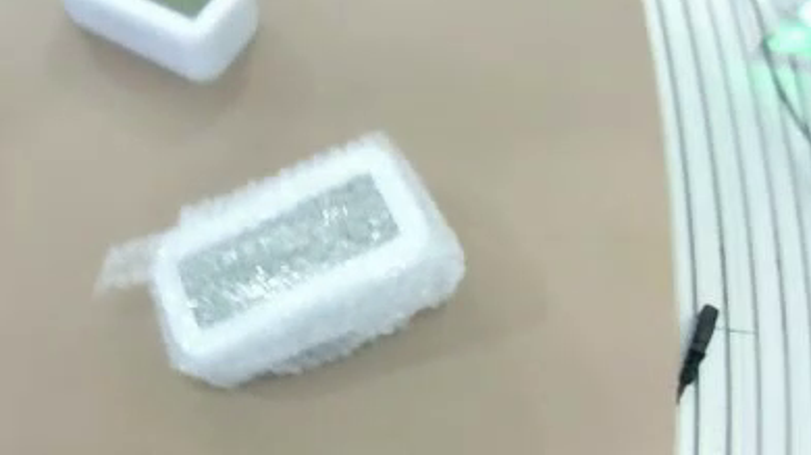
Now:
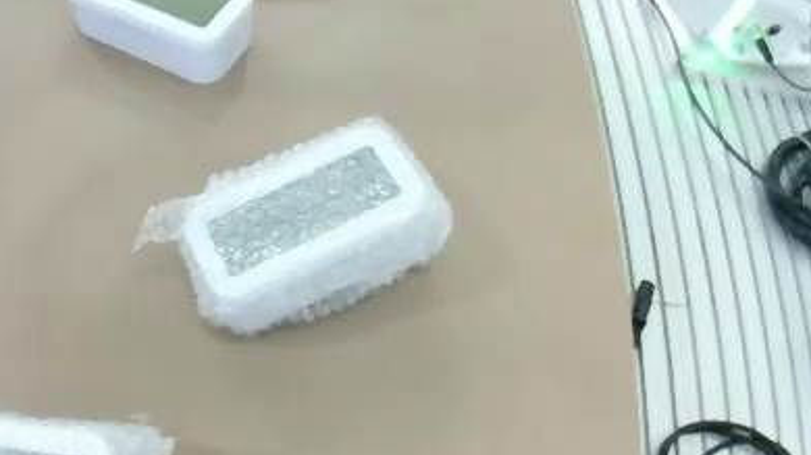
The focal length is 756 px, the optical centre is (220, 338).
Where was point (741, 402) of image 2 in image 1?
[804, 448]
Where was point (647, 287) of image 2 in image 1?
[710, 311]
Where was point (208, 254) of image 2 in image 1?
[178, 301]
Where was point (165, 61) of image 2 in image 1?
[158, 57]
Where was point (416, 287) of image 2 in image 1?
[427, 331]
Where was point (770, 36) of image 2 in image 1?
out of view
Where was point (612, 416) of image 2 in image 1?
out of view
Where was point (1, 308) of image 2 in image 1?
out of view
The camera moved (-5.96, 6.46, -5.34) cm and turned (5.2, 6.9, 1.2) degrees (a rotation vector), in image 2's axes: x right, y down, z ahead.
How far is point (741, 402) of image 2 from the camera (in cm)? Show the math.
Same point in image 1: (804, 448)
Lens distortion: too large to triangulate
Depth by eye ≈ 56.4 cm
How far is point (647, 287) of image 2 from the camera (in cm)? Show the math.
Same point in image 1: (710, 311)
Lens distortion: too large to triangulate
Depth by eye ≈ 58.4 cm
